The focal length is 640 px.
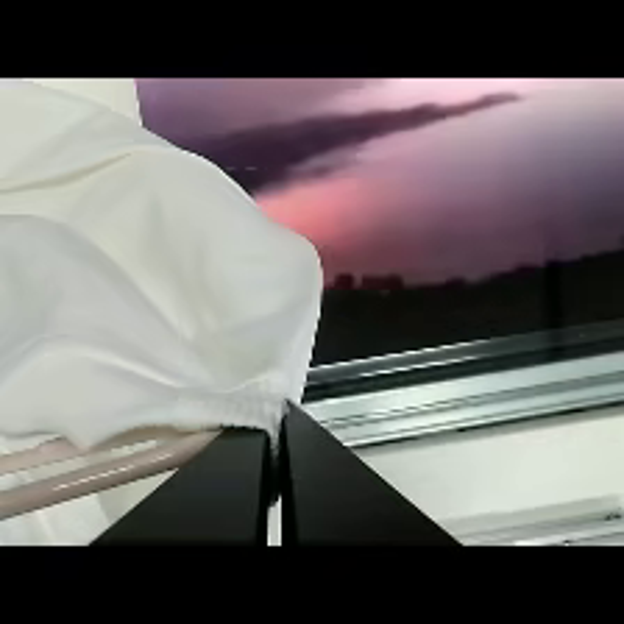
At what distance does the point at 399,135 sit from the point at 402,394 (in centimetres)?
18.1

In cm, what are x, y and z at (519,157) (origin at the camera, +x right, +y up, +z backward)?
(16.8, 12.7, -43.2)

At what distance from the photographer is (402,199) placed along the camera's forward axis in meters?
0.435

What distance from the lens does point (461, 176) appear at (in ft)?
1.421

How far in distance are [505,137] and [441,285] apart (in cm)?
10.6

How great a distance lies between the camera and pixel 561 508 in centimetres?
48.5

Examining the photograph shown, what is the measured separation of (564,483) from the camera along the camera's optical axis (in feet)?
1.583

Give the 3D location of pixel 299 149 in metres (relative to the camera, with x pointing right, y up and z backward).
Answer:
(0.019, 0.130, -0.422)

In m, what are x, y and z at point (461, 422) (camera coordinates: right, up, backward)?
(0.141, -0.057, -0.474)

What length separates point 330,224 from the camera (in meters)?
0.436

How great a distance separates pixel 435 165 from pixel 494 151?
0.040 meters

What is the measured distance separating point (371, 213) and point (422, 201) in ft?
0.115

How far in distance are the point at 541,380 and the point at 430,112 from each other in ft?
0.684

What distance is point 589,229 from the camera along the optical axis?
44.7cm

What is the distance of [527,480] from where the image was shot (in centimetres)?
48.1

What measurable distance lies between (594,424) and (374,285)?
0.198 m

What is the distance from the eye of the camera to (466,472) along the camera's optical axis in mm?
479

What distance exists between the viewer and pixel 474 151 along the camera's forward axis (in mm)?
430
